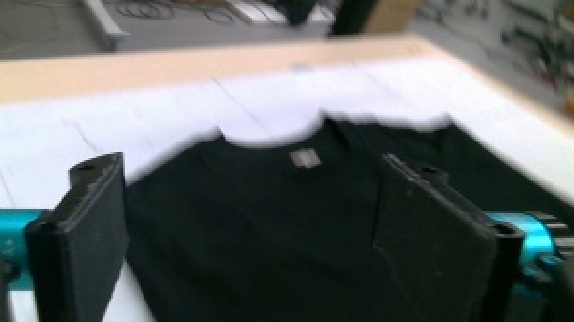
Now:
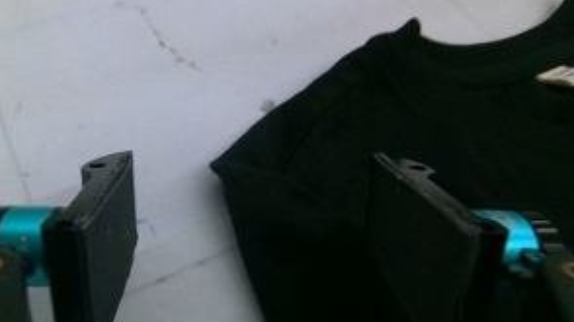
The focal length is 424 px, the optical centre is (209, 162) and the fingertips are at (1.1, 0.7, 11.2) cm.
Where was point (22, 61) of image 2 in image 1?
[12, 149]
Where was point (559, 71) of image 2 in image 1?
[302, 158]
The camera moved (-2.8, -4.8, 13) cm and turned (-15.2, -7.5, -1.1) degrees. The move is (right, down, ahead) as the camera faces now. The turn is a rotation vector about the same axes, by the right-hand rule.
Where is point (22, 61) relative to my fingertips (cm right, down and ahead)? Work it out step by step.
In image 1: (12, 149)
Lens distortion: too large to triangulate
Depth ≈ 13.5 cm
Right of the camera = (x − centre x) × depth ÷ focal length = (22 − 209) × 13.5 ÷ 424 = -6.0 cm
Down from the camera = (y − centre y) × depth ÷ focal length = (61 − 162) × 13.5 ÷ 424 = -3.2 cm
From the fingertips = (right, down, depth) − fingertips = (-6.0, -3.2, 13.5) − (1.1, 0.7, 11.2) = (-7.1, -3.9, 2.3) cm
Is that point where the fingertips would close? no
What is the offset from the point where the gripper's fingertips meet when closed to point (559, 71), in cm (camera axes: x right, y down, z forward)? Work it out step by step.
In image 1: (302, 158)
Lens distortion: small
With the camera's turn undone = (302, 158) rotated by (15.2, 7.5, 1.1) degrees = (369, 42)
Disparity in x = 369 − 559 = -190 px
Pixels from centre = 369 − 209 = 160 px
Depth = (focal length × move right − pixels from centre × move ahead) ÷ disparity = (424 × (-2.8) − 160 × 13) ÷ (-190) = (-1187.2 − 2080) ÷ (-190) = -3267.2 ÷ (-190) = 17.2 cm
Right of the camera ≈ 14.4 cm
Down from the camera ≈ -3.7 cm
From the fingertips = (right, down, depth) − fingertips = (14.4, -3.7, 17.2) − (1.1, 0.7, 11.2) = (13.3, -4.4, 6.0) cm
Is that point where the fingertips would close? no
